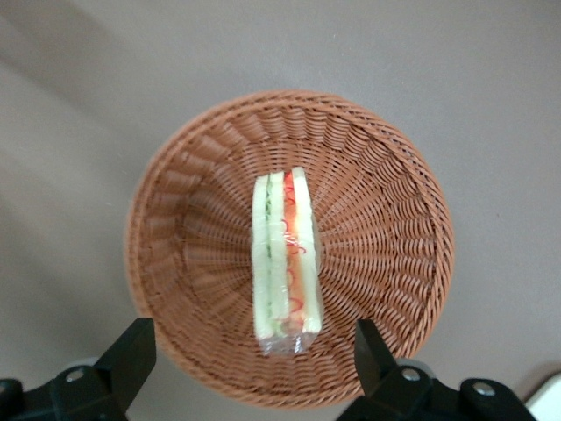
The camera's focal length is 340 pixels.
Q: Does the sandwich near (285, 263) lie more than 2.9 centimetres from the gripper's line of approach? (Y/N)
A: N
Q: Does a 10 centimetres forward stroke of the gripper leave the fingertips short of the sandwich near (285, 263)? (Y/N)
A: N
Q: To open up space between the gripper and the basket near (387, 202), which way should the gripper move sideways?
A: left
